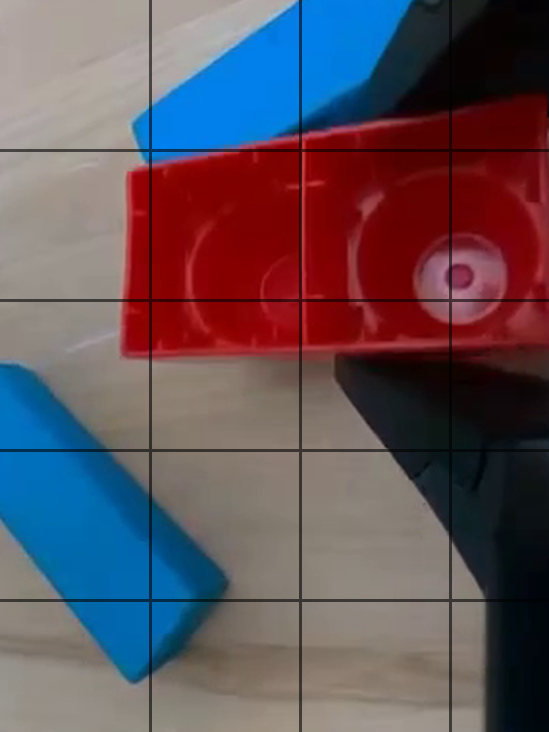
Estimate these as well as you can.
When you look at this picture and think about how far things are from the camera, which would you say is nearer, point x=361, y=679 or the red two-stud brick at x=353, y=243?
red two-stud brick at x=353, y=243

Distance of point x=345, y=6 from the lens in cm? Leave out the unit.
11.3

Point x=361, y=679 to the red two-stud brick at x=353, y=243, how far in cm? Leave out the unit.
8.3

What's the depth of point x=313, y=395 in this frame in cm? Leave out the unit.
12.8

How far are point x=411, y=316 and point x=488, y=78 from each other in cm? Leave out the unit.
3.3

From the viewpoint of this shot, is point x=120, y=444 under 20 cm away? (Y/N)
Y.

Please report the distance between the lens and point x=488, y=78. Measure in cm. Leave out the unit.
7.2

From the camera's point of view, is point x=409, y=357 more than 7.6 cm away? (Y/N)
Y.

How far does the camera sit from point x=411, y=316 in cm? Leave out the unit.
9.1

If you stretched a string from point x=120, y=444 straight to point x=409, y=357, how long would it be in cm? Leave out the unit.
7.8

